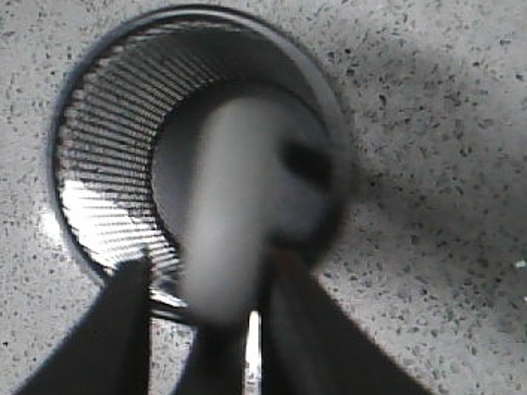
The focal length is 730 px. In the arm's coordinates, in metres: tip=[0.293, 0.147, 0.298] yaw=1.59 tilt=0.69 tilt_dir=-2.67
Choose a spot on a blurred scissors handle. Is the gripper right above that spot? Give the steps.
Blurred scissors handle: pixel (233, 201)
Spot straight below the gripper: (211, 310)
Offset right in the picture ≈ 0.005 m
Offset up in the picture ≈ 0.017 m
Picture right, in the arm's axes = (cos(yaw), sin(yaw)) = (cos(1.59), sin(1.59)) = (-0.019, 1.000)
Picture up, in the arm's axes = (-sin(yaw), cos(yaw)) = (-1.000, -0.019)
Move = offset right · picture right + offset up · picture up = 0.005 · (-0.019, 1.000) + 0.017 · (-1.000, -0.019) = (-0.017, 0.005) m
New position = tip + move = (0.293, 0.147) + (-0.017, 0.005) = (0.276, 0.152) m
Length of the move = √((-0.017)² + 0.005²) = 0.018 m
Lined up (within 0.02 m)? 0.018 < 0.02, so yes
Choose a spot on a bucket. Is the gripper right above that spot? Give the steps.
Bucket: pixel (112, 157)
Spot straight below the gripper: (211, 310)
Offset right in the picture ≈ -0.077 m
Offset up in the picture ≈ 0.051 m
Picture right, in the arm's axes = (cos(yaw), sin(yaw)) = (cos(1.59), sin(1.59)) = (-0.019, 1.000)
Picture up, in the arm's axes = (-sin(yaw), cos(yaw)) = (-1.000, -0.019)
Move = offset right · picture right + offset up · picture up = -0.077 · (-0.019, 1.000) + 0.051 · (-1.000, -0.019) = (-0.050, -0.078) m
New position = tip + move = (0.293, 0.147) + (-0.050, -0.078) = (0.243, 0.069) m
Length of the move = √((-0.050)² + (-0.078)²) = 0.093 m
Lined up (within 0.02 m)? 0.093 ≥ 0.02, so no
